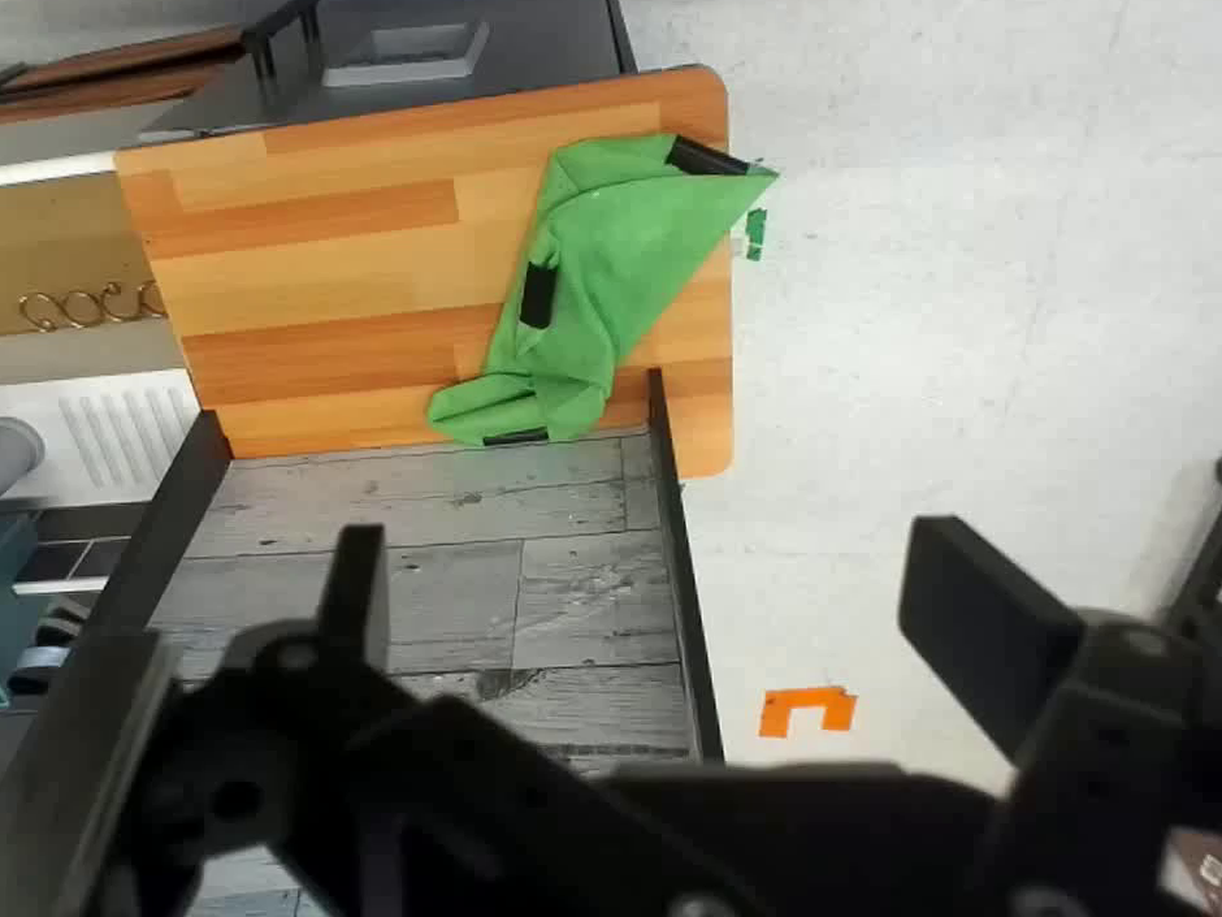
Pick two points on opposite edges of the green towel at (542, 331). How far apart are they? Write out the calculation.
True size ≈ 26.1 cm
Edges: (462, 442), (683, 139)
Size in pixels = √((683 - 462)² + (442 - 139)²) = 375 px
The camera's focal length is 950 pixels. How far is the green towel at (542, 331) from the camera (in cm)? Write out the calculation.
Depth = focal length · true size / size in pixels = 950 · 26.1 / 375 = 66.1 cm
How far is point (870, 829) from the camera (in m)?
0.088
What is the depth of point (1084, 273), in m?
1.132
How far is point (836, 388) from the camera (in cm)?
124.7
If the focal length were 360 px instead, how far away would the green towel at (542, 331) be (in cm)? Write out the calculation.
Depth = focal length · true size / size in pixels = 360 · 26.1 / 375 = 25.1 cm
